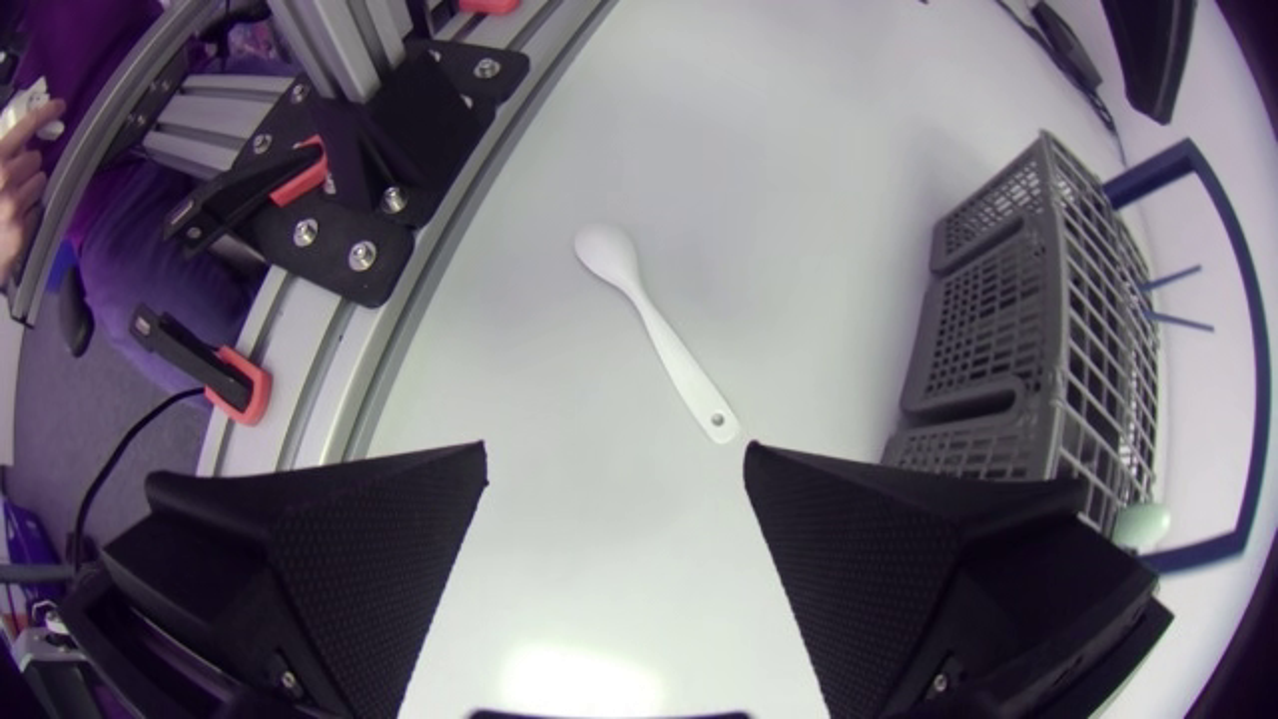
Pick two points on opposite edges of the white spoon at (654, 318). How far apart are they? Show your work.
True size ≈ 13.1 cm
Opposite edges: (588, 226), (737, 432)
Apparent size = √((737 − 588)² + (432 − 226)²) = 254 px
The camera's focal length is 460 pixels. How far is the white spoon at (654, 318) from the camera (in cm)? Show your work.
Depth = focal length × true size ÷ apparent size = 460 × 13.1 ÷ 254 = 23.7 cm
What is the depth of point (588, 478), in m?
0.205
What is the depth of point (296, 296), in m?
0.176
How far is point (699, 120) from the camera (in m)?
0.263
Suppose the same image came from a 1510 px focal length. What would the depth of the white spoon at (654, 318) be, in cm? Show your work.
Depth = focal length × true size ÷ apparent size = 1510 × 13.1 ÷ 254 = 77.9 cm
